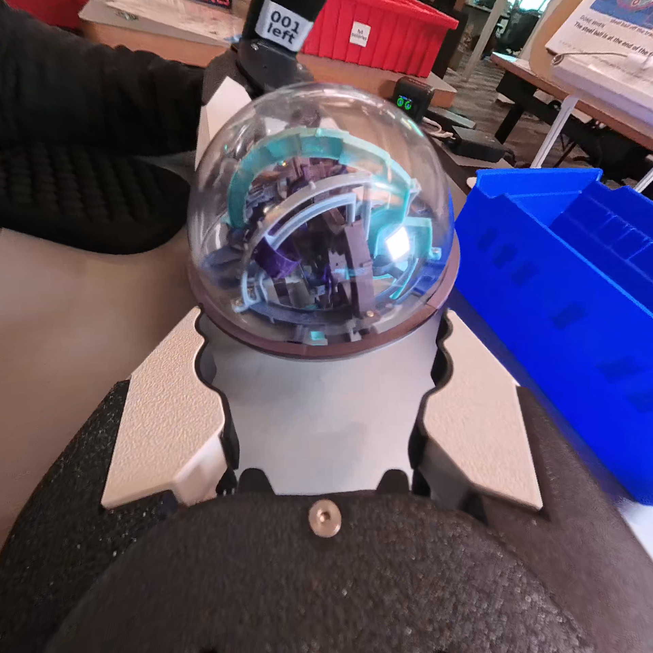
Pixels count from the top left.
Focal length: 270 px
Guess how far the spot at pixel [438, 171] is from the lens. [cm] 12.7 cm
What is the depth separation between the spot at pixel [173, 380] and the spot at pixel [590, 330], the farther of the two (cm)? 11.5 cm
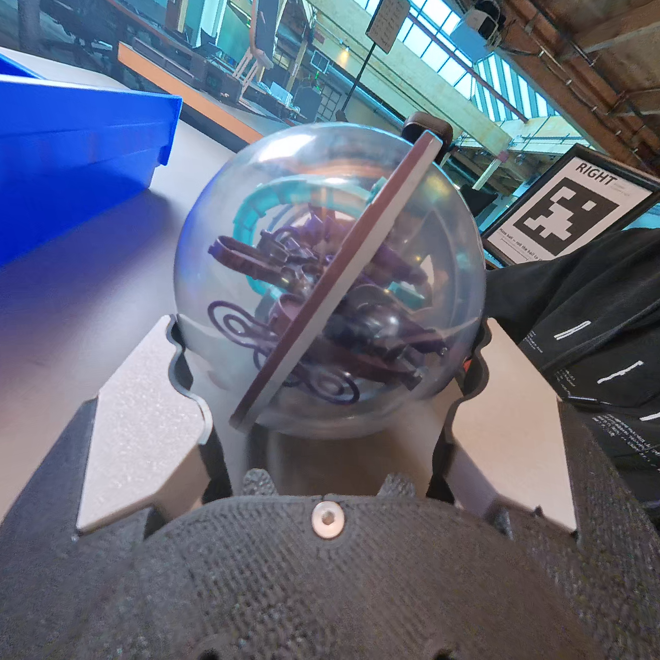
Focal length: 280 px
Guess how far the spot at pixel [335, 221] is from the lens. [cm] 9.3 cm
What is the depth separation between the spot at pixel [15, 355] and the spot at pixel [564, 380], the farther of the two (cm)? 13.3 cm
